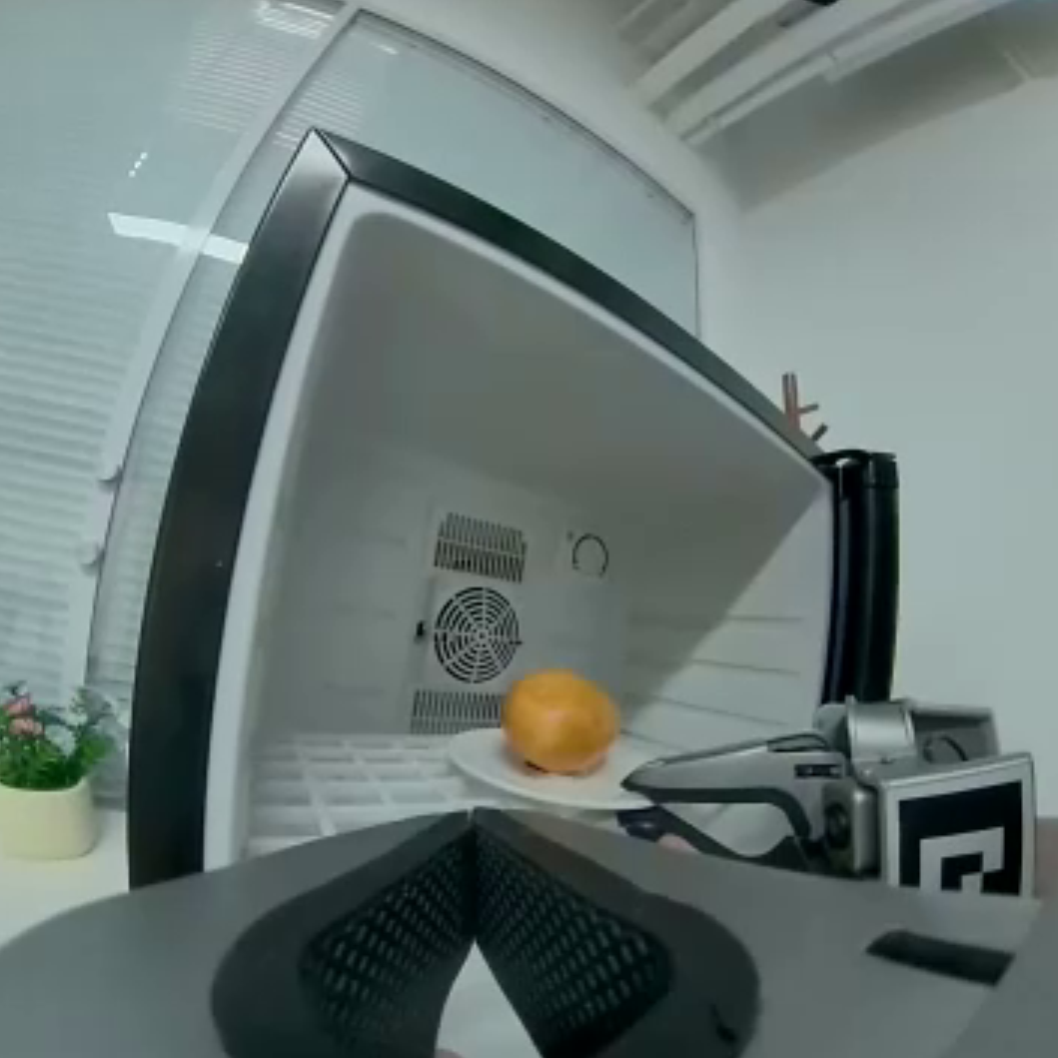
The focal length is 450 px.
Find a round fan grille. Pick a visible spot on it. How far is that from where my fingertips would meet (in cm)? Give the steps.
Where the fingertips would meet: pixel (505, 790), depth ~ 11.0 cm
Round fan grille: pixel (472, 633), depth ~ 37.2 cm
Forward = object depth - fingertip depth = 37.2 - 11.0 = 26.2 cm
Right of the fingertips ~ -1.0 cm
Down from the fingertips ~ -1.1 cm
Straight-line distance = sqrt(forward**2 + right**2 + down**2) = sqrt(26.2**2 + (-1.0)**2 + (-1.1)**2) = 26.2 cm
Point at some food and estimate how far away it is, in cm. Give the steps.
Pixel: (558, 720)
Edges: (510, 690), (605, 753)
Size in the image = sqrt((605 - 510)**2 + (753 - 690)**2) = 114 px
True size ~ 6.7 cm
Depth = focal length * true size / size in the image = 450 * 6.7 / 114 = 26.4 cm
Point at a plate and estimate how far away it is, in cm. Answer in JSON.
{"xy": [481, 753], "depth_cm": 25.9}
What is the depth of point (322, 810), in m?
0.183
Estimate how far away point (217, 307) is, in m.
0.527
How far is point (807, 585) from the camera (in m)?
0.300
